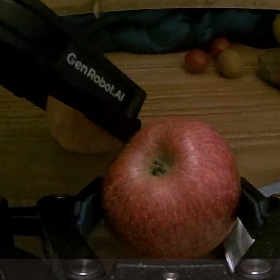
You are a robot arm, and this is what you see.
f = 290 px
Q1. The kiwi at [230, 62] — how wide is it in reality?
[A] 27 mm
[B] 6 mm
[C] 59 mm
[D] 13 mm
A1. A

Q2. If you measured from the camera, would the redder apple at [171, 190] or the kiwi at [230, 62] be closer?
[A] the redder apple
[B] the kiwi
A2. A

